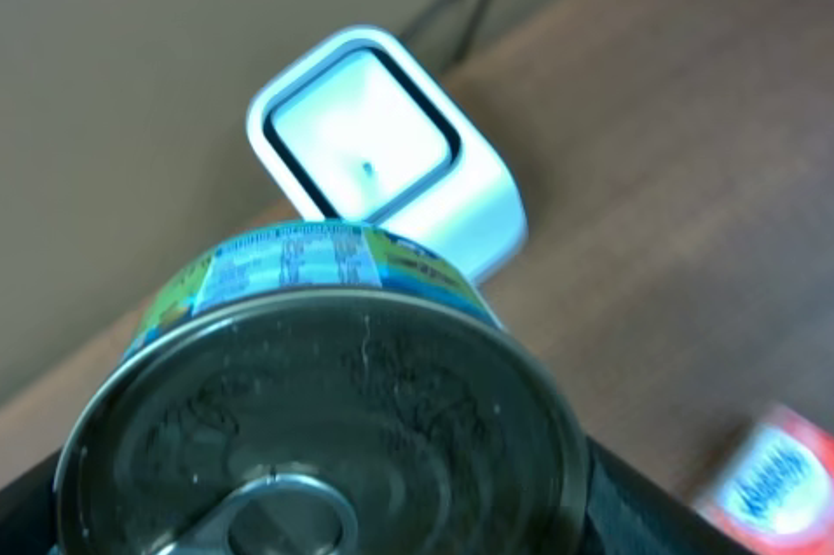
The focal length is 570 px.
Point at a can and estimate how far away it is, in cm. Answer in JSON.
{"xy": [327, 430], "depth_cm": 7.9}
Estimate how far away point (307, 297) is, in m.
0.072
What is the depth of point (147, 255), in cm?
36.9
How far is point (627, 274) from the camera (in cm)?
27.4
